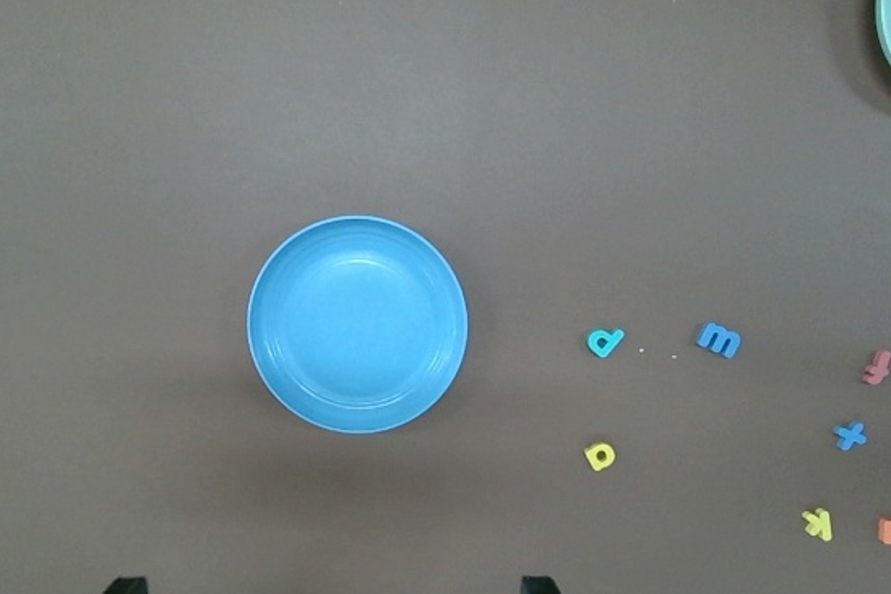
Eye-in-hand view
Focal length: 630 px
width across the blue plate at (359, 322):
19.5 centimetres
the blue plate at (359, 322) range from camera:
58.1 centimetres
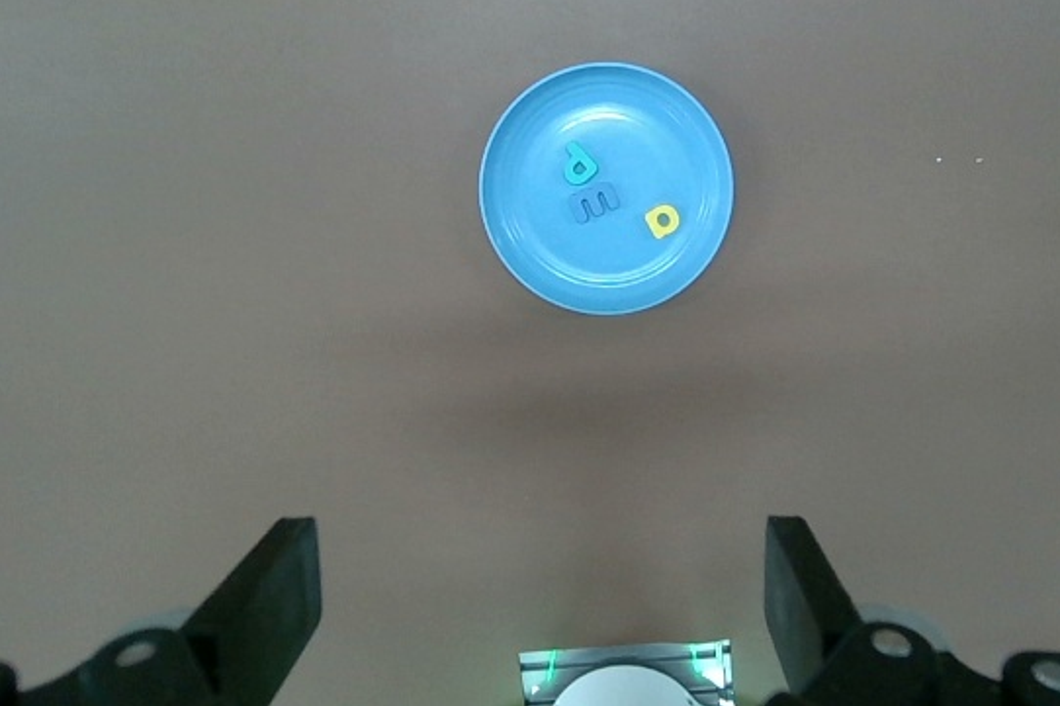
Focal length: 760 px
the blue plate at (607, 180) range from camera:
60.7 centimetres
